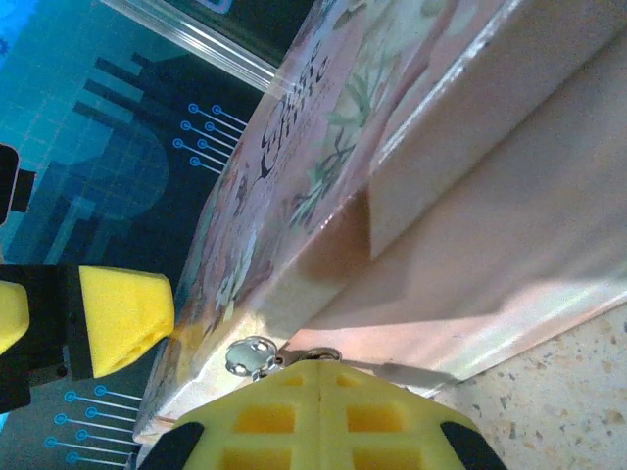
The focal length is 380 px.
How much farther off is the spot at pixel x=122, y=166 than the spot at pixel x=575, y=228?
roughly 589 millimetres
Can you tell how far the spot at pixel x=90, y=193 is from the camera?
roughly 647 millimetres
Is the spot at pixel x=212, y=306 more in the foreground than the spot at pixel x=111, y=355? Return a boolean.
true
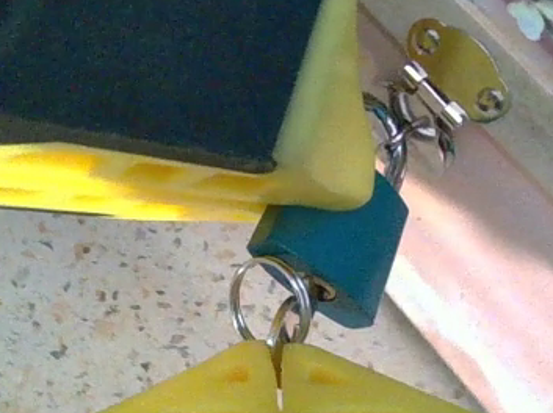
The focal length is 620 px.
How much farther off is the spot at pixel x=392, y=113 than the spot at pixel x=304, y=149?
roughly 54 millimetres
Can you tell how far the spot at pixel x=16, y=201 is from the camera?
roughly 84 millimetres
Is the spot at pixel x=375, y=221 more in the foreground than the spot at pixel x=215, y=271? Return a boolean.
true
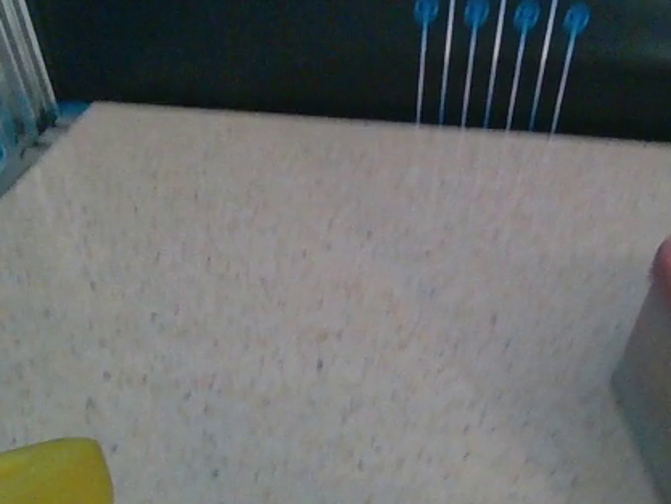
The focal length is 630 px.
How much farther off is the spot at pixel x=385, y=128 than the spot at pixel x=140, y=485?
roughly 228 millimetres
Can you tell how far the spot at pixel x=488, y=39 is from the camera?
roughly 467 millimetres
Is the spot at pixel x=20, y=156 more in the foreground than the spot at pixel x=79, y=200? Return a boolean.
false
